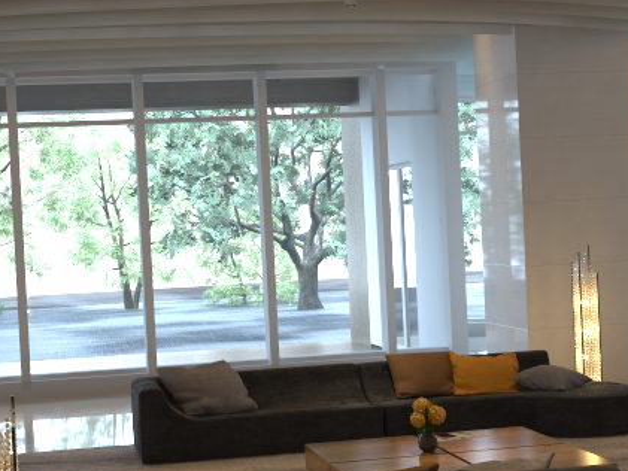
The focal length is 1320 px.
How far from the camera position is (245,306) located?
49.4 ft

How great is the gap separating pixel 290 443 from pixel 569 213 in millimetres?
4386

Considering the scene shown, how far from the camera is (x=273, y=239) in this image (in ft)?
49.6

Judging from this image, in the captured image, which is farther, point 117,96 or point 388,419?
point 117,96

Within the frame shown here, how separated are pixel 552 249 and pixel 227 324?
13.1ft

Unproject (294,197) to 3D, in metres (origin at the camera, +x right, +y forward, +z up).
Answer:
(-0.22, 15.16, 0.43)

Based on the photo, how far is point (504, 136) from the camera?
43.6 ft

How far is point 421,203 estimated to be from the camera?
15.5m

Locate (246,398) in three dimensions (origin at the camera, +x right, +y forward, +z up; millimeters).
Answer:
(-534, 10476, -1298)

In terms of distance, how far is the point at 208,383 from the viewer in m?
10.4

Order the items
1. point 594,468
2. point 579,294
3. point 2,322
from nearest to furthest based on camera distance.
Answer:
point 594,468 < point 579,294 < point 2,322

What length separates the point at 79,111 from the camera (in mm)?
14669

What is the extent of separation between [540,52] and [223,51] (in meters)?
3.31

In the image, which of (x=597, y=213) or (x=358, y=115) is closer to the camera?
(x=597, y=213)

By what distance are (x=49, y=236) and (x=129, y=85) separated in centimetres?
189

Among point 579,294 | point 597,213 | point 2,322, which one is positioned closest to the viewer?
point 579,294

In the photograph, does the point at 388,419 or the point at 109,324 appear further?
the point at 109,324

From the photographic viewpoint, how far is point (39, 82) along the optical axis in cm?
1450

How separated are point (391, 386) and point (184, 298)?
456 cm

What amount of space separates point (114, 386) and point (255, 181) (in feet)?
9.22

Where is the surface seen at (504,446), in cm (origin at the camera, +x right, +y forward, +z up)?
(126, 874, -140)

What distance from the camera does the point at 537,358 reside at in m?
11.2

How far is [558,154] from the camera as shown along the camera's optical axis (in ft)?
42.6
